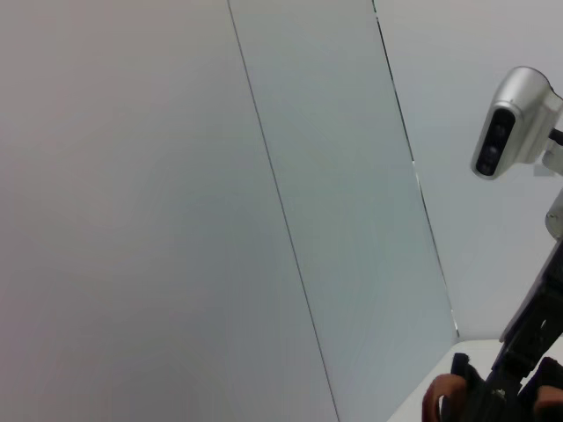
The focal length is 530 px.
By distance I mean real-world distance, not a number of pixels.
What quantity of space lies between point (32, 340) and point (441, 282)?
0.746m

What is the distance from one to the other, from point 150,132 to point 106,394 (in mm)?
248

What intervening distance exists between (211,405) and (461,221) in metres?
0.580

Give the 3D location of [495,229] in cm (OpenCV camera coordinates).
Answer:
(36.8, 2.8, 90.5)

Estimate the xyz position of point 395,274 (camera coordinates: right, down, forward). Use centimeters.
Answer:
(19.3, 9.9, 86.6)

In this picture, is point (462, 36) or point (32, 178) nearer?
point (32, 178)

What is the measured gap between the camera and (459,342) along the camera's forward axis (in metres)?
0.977

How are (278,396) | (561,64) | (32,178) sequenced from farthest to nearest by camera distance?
(561,64) → (278,396) → (32,178)

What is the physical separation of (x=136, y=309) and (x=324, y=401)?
0.304 m

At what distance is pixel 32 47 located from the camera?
1.508 ft

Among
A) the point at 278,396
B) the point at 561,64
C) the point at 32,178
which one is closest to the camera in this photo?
the point at 32,178

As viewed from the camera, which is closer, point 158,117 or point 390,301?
point 158,117

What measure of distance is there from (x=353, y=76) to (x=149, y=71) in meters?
0.404

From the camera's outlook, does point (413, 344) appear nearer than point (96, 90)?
No

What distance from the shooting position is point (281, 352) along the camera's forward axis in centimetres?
63.6

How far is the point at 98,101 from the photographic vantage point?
1.631 feet

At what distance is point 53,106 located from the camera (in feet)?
1.522

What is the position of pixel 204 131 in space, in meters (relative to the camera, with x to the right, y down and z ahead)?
(-0.079, -0.091, 0.592)

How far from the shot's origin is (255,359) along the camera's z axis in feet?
1.976

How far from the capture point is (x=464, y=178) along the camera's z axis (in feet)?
2.990

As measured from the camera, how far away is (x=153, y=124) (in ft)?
1.772

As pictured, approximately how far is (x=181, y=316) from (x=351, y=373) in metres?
0.308

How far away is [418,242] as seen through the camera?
3.089ft
